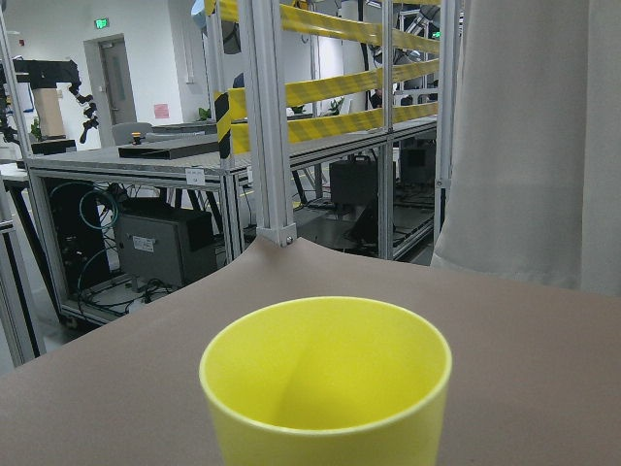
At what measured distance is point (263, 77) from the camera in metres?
0.44

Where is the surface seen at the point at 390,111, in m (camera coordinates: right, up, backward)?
(0.403, 0.624, -2.272)

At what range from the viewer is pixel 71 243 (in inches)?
84.27

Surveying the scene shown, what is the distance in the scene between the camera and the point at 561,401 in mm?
247

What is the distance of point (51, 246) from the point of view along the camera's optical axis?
6.751ft

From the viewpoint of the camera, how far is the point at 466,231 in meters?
0.99

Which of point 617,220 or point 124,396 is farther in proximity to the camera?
point 617,220

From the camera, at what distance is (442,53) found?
93.5 cm

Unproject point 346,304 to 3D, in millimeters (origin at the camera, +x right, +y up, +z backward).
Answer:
(14, -28, -179)

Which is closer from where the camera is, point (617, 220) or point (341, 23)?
point (617, 220)

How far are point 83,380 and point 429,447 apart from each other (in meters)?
0.25

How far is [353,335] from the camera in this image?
0.18 m

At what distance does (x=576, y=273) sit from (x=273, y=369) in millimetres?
916

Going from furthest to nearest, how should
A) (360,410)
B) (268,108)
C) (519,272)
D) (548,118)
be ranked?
1. (519,272)
2. (548,118)
3. (268,108)
4. (360,410)

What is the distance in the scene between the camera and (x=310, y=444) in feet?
0.36

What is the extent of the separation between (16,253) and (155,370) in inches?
28.82

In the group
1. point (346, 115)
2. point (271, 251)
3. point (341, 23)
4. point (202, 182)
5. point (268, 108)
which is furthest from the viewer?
point (346, 115)

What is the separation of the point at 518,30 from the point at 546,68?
0.299 ft

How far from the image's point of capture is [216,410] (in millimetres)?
123

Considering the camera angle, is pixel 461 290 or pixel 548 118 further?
pixel 548 118

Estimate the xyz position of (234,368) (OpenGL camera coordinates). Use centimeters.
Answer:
(-2.7, -4.8, -16.2)

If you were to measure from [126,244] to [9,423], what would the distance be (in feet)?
6.57

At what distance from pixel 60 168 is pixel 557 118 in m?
1.78
